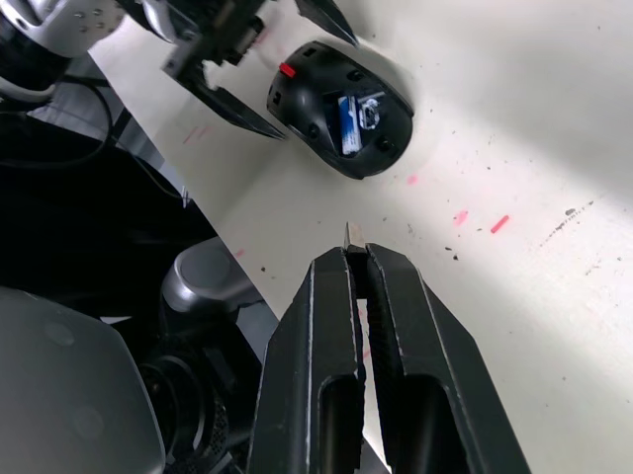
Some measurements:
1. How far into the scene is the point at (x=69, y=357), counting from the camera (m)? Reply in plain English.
In this image, the depth of the point at (x=69, y=357) is roughly 0.229 m.
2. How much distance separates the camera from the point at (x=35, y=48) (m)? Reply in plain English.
In camera coordinates, the point at (x=35, y=48) has a depth of 0.278 m.
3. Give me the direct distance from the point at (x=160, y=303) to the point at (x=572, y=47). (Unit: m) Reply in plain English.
In the real scene, the point at (x=160, y=303) and the point at (x=572, y=47) are separated by 0.435 m, point to point.
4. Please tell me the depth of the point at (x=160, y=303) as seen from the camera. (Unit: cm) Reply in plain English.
In camera coordinates, the point at (x=160, y=303) has a depth of 44.6 cm.
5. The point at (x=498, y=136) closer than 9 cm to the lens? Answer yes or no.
no
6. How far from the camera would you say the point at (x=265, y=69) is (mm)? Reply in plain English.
The camera sees the point at (x=265, y=69) at a depth of 291 mm.
